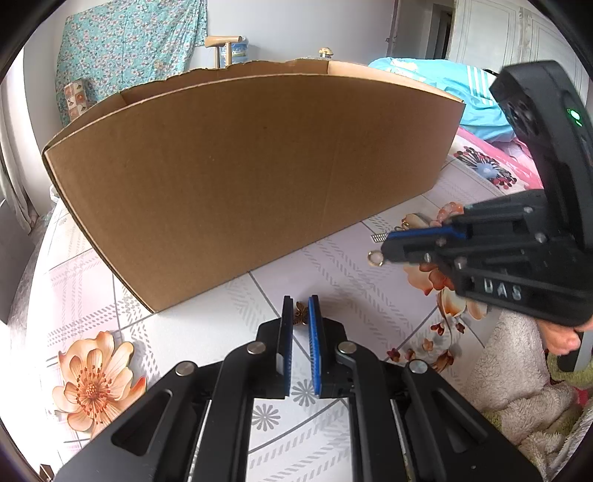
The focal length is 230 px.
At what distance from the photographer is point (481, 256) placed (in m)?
0.084

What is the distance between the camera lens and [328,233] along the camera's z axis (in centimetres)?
16.3

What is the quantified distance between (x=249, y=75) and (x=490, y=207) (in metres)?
0.291

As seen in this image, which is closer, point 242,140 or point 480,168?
point 242,140

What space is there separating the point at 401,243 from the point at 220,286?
0.391ft

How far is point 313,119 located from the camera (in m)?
0.085

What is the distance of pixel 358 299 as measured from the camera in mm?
136

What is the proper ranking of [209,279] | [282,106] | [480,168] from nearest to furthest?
[282,106], [209,279], [480,168]

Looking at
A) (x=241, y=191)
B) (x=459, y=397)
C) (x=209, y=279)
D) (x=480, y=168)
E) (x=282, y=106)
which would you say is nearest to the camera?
(x=459, y=397)

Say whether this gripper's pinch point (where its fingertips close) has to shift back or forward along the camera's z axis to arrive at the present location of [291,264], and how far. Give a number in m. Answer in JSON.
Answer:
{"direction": "forward", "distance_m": 0.020}

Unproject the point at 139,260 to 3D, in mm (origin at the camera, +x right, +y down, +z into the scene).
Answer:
(-73, 5, 87)

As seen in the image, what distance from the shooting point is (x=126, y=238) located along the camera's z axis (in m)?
0.076

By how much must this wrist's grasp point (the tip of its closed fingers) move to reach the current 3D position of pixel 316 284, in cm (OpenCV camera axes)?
(1.2, -1.3, 1.1)

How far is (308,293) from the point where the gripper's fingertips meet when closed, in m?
0.012

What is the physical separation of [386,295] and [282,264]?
2.79 inches

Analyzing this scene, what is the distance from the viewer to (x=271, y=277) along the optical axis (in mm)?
143

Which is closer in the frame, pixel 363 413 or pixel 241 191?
pixel 363 413

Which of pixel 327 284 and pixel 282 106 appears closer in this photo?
pixel 282 106

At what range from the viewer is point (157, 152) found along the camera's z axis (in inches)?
2.43

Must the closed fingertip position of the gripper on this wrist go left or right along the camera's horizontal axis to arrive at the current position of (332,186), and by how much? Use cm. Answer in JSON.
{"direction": "right", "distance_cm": 2.0}

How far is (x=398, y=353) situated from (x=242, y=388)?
0.312 feet

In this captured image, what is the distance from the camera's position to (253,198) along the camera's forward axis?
0.102 m

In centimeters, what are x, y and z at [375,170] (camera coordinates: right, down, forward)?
(5.2, -5.2, 13.7)

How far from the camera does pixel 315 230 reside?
0.150 m

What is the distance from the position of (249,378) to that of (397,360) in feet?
0.290

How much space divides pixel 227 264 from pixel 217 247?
1.7 cm

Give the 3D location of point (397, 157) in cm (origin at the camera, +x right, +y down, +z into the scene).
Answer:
(7.0, -6.5, 14.0)
